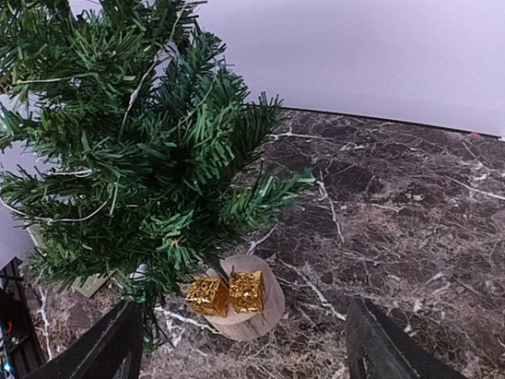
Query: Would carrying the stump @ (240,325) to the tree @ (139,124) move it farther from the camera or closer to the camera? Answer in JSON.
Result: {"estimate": "closer"}
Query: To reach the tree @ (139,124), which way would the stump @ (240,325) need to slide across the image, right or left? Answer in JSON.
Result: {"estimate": "left"}
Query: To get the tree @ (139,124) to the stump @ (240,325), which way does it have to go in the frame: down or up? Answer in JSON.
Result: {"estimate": "down"}
